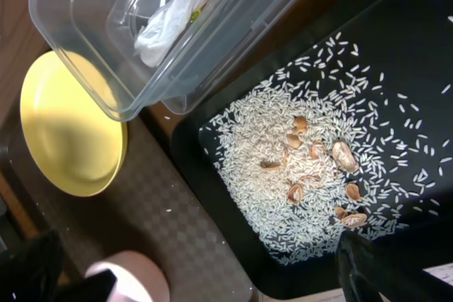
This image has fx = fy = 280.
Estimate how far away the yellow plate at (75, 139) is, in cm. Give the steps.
Real size ≈ 17.4 cm
Edges: (23, 87), (112, 178)
Size in the image = √((112 - 23)² + (178 - 87)²) = 127 px
Distance = focal length · real size / size in the image = 280 · 17.4 / 127 = 38.4 cm
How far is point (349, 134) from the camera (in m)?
0.23
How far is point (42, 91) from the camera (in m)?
0.37
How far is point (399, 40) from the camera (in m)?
0.20
